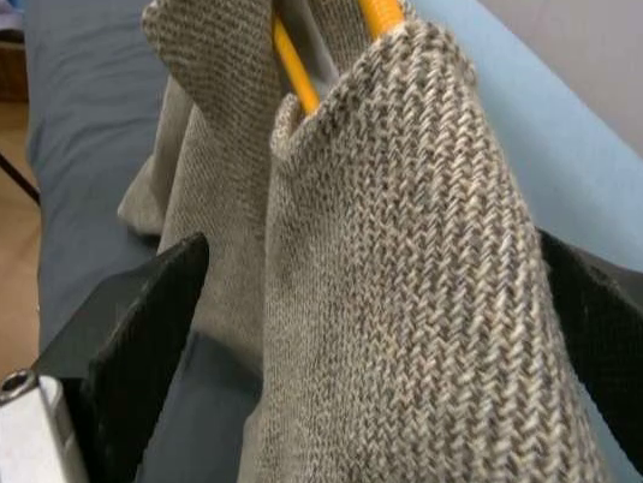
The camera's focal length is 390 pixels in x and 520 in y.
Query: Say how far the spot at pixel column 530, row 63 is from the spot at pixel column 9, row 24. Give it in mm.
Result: approx 1413 millimetres
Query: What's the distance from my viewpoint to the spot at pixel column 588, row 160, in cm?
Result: About 47.6 centimetres from the camera.
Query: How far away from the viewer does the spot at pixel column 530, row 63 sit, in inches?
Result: 22.0 inches from the camera.
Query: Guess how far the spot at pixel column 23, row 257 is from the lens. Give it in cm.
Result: Maybe 101.9 centimetres.
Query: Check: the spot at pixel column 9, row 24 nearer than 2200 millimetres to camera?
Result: Yes
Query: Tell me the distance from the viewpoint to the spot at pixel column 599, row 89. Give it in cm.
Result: Maybe 54.9 centimetres.
